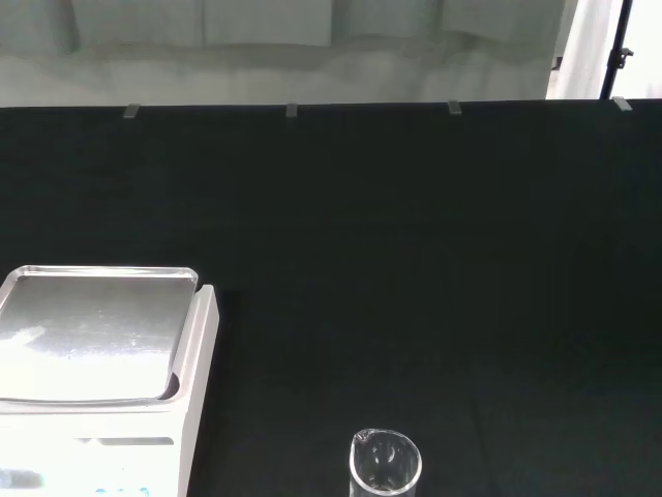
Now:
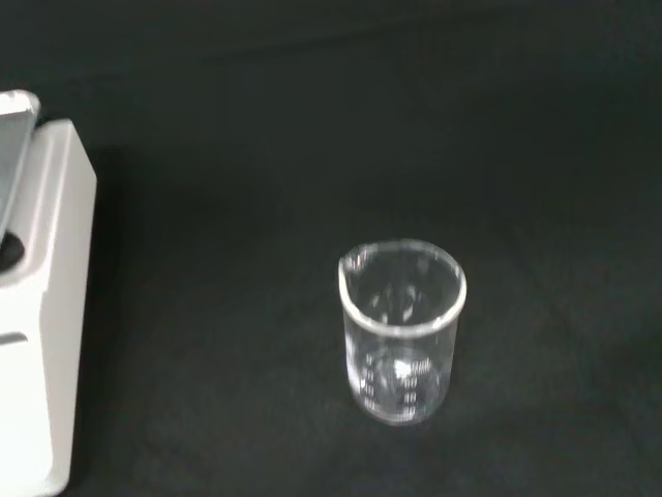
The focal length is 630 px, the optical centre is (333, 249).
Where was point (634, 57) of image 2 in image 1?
[613, 291]
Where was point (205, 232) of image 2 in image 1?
[281, 373]
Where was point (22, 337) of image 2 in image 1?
[170, 441]
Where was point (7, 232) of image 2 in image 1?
[172, 373]
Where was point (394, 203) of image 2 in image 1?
[407, 378]
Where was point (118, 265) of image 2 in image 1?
[223, 387]
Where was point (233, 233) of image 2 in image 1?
[298, 378]
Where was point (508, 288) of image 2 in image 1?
[465, 461]
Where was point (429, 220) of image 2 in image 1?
[427, 397]
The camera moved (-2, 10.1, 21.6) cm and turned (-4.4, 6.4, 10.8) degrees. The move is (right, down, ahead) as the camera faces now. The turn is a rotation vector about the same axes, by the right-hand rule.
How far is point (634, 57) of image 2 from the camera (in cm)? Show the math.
In image 1: (613, 291)
Lens distortion: small
Without the rotation = (613, 291) rotated by (4.4, -6.4, -10.8) degrees = (531, 197)
Parallax in y = 197 - 57 = 140 px
Pixels from centre = 197 - 249 = -52 px
Depth = (focal length * move down - pixels from centre * move ahead) / parallax = (630 * 10.1 - (-52) * 21.6) / 140 = (6363 - (-1123.2)) / 140 = 7486.2 / 140 = 53.5 cm
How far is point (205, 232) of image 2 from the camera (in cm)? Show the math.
In image 1: (281, 373)
Lens distortion: small
Without the rotation = (281, 373) rotated by (4.4, -6.4, -10.8) degrees = (231, 339)
Parallax in y = 339 - 232 = 107 px
Pixels from centre = 339 - 249 = 90 px
Depth = (focal length * move down - pixels from centre * move ahead) / parallax = (630 * 10.1 - 90 * 21.6) / 107 = (6363 - 1944) / 107 = 4419 / 107 = 41.3 cm
